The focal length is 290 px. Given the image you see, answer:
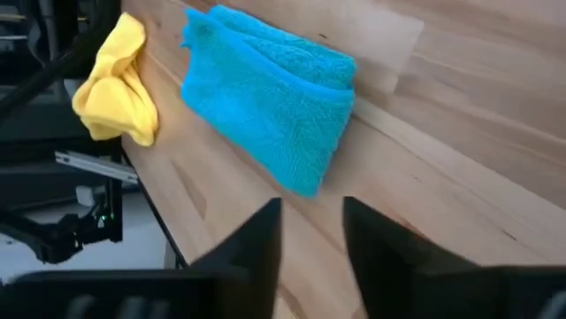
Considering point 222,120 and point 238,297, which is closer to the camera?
point 238,297

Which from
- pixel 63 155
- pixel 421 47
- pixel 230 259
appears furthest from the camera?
pixel 63 155

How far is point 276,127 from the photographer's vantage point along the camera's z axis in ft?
0.590

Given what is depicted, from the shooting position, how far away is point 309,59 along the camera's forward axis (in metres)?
0.157

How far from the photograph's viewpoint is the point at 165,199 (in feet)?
1.404

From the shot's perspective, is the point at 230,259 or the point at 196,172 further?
the point at 196,172

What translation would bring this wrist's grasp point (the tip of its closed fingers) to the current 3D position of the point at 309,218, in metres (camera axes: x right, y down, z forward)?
(0.004, 0.021, 0.090)

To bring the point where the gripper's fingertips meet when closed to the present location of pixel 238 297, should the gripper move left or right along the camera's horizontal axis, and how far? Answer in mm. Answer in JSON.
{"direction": "left", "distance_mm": 19}

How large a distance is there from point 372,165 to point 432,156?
3.2 centimetres

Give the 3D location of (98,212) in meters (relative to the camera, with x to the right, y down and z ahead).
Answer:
(-0.465, 0.123, 0.690)

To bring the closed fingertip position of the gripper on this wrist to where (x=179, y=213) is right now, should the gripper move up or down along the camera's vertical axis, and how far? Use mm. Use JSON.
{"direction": "down", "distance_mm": 52}

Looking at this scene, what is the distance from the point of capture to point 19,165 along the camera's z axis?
49.5cm

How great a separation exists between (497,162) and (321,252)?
0.119 meters

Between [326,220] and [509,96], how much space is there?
0.387 feet

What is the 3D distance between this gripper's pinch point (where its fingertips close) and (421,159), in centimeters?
6.4

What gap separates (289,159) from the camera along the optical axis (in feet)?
0.580

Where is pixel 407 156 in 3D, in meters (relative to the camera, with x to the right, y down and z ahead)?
(0.059, -0.003, 0.144)

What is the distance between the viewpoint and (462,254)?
0.131m

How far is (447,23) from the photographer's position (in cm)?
12.2

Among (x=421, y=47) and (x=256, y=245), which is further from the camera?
(x=421, y=47)

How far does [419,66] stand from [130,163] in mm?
575

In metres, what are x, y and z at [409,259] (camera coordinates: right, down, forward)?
(0.026, 0.021, 0.061)

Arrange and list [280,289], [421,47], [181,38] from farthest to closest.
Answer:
[181,38]
[280,289]
[421,47]

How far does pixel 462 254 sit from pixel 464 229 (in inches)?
0.50

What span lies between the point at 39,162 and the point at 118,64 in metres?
0.267

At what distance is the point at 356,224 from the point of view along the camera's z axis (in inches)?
3.43

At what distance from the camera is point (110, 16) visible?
0.468 metres
